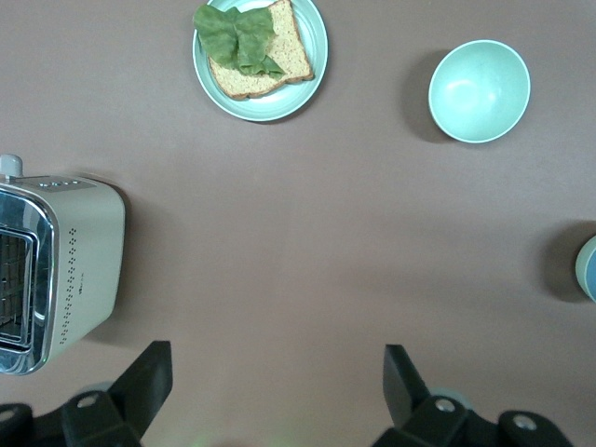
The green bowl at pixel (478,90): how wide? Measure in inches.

Approximately 5.2 inches

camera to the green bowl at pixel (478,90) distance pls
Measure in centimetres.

Approximately 52.9 centimetres

